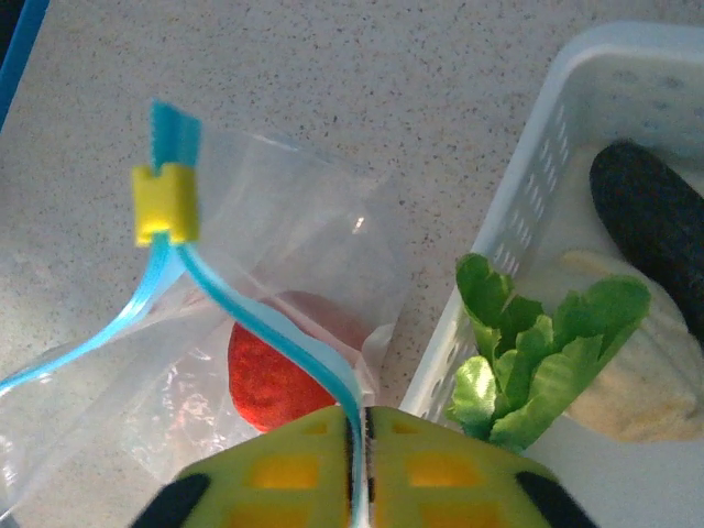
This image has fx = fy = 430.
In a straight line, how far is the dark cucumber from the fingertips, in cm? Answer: About 15.9 centimeters
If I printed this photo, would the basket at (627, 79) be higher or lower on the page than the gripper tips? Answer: Higher
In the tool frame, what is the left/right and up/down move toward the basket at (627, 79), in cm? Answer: 10.0 centimeters to the right, then 6.5 centimeters up
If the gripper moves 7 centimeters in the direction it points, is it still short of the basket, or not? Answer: Yep
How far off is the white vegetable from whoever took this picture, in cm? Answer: About 14.8 centimeters
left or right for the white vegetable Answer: Right
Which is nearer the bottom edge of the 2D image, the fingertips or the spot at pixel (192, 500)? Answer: The spot at pixel (192, 500)
